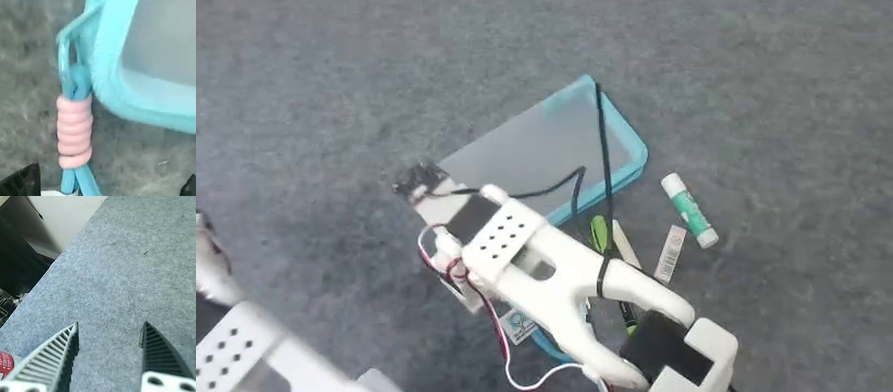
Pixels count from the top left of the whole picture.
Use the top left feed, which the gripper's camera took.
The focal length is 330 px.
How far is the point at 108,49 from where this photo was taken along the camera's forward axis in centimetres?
11.8

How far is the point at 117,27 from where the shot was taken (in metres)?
0.12

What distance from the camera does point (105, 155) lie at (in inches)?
6.40

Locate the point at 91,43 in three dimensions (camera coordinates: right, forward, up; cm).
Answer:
(-0.3, 13.6, 2.2)

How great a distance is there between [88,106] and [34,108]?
26 mm

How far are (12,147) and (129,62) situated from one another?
0.222ft

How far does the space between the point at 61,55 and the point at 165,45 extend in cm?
4.6

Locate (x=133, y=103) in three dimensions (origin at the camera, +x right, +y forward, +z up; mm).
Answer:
(13, 129, -2)

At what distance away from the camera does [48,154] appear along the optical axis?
0.524 feet

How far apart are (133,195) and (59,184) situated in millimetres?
39

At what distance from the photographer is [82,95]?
0.14 m

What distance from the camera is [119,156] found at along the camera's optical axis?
16.4cm

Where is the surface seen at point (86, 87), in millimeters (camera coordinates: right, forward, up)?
(-5, 141, 4)

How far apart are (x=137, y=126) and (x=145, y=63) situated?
29 mm

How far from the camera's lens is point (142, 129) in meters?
0.16

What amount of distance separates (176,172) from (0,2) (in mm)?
114

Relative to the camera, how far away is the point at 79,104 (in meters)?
0.14

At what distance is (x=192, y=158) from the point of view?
0.17m
